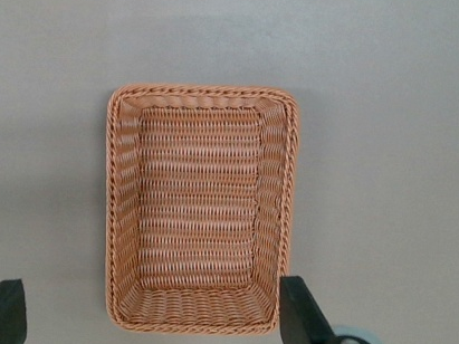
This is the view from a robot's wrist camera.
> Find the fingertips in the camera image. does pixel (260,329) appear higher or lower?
Lower
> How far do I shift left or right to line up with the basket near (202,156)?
Right: 4.5cm
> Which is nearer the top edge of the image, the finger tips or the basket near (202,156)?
The basket near (202,156)
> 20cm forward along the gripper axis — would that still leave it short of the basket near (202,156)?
Yes
